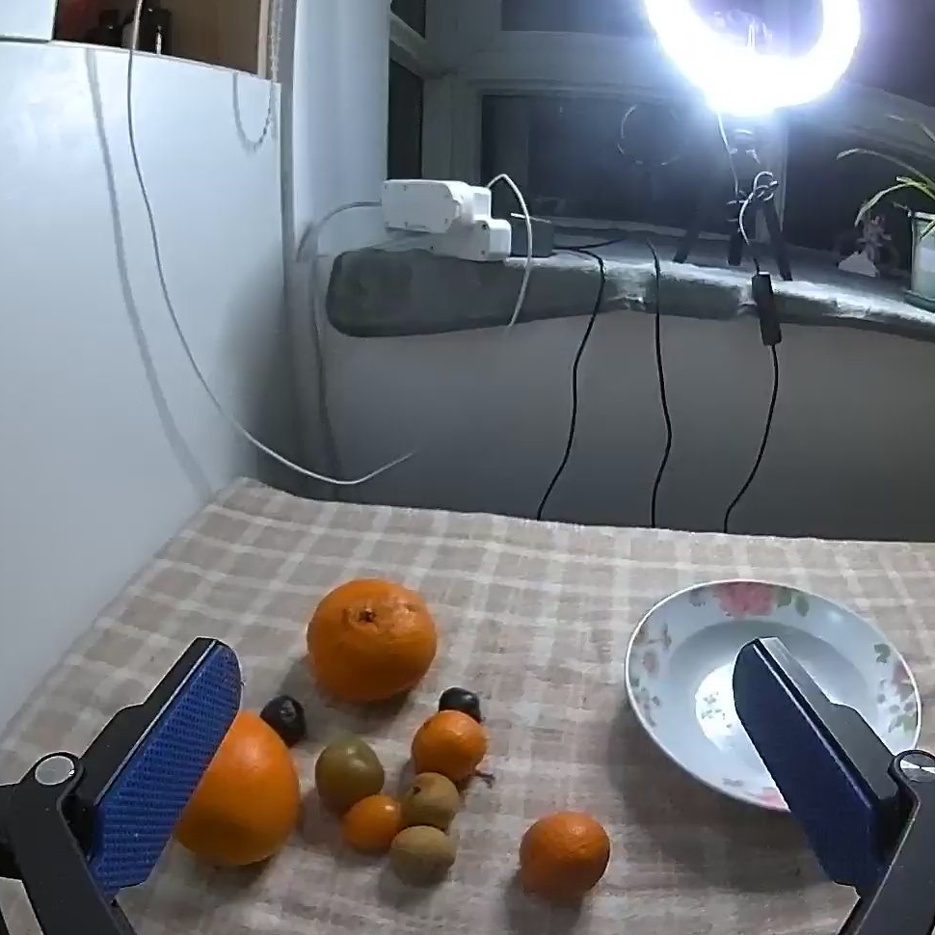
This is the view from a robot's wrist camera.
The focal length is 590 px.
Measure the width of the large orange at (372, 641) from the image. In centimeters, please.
7.1 centimeters.

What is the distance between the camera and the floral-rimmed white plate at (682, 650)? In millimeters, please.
325 millimeters.

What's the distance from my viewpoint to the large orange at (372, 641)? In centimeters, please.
29.4 centimeters.

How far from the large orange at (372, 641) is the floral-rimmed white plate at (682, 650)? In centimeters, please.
17.8 centimeters.

